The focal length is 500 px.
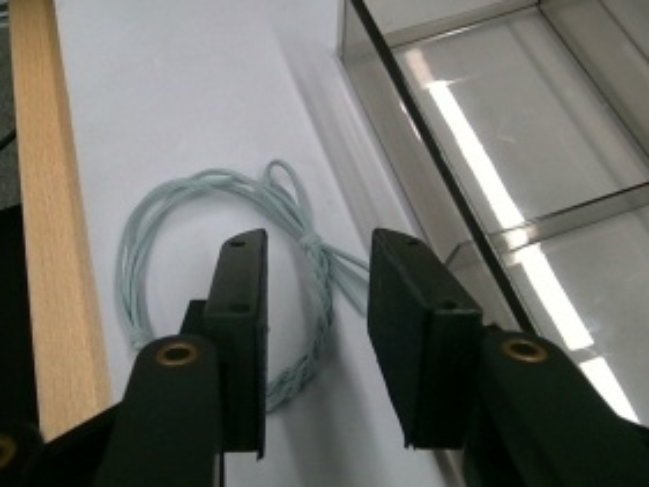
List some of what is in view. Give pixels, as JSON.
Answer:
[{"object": "coiled pale cord", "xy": [213, 245]}]

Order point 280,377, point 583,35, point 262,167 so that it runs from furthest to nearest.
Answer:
point 583,35
point 262,167
point 280,377

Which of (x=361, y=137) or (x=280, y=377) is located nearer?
(x=280, y=377)

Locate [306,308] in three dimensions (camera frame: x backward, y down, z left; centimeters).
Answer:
(-12.5, 1.6, 0.5)

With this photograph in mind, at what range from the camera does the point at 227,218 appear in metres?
0.134

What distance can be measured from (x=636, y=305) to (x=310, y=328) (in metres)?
0.080

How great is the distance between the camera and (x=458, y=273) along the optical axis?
0.128 metres

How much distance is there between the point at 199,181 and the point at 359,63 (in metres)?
0.055

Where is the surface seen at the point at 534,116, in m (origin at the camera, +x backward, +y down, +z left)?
(-0.150, -0.037, -0.060)

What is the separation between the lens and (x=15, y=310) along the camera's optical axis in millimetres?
226

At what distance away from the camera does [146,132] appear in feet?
0.472

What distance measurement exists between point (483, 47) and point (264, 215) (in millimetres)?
88

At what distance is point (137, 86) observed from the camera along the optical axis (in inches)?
5.92

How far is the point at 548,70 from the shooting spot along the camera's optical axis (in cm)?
15.7

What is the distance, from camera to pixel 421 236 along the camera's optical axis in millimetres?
135

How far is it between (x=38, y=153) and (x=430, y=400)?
0.155 meters

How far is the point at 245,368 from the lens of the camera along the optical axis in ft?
0.222
